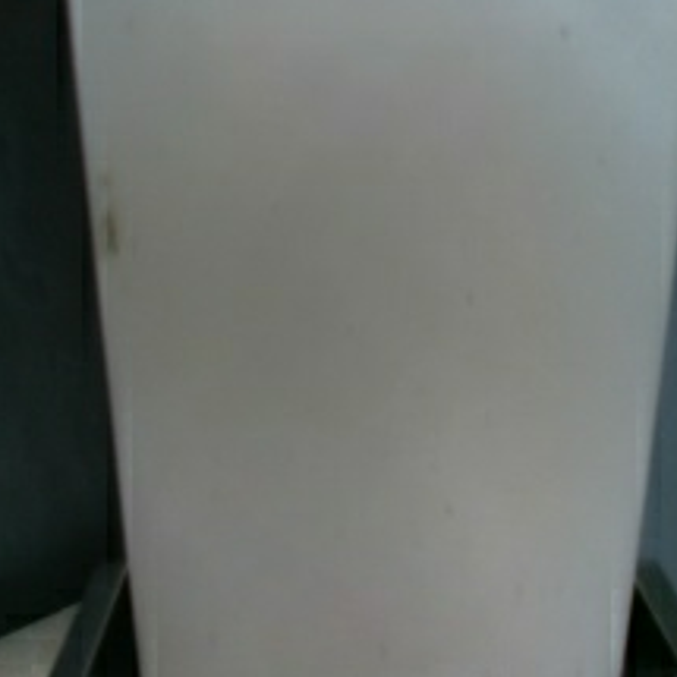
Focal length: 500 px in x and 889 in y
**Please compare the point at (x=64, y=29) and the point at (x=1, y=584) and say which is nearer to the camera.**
The point at (x=64, y=29).

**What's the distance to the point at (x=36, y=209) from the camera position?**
About 8.3 inches.

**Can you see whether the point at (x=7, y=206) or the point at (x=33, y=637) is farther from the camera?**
The point at (x=33, y=637).

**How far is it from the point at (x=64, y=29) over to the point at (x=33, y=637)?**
About 6.5 inches.

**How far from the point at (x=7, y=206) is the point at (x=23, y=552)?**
About 3.8 inches.

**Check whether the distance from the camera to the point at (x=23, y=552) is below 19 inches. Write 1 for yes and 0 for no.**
1

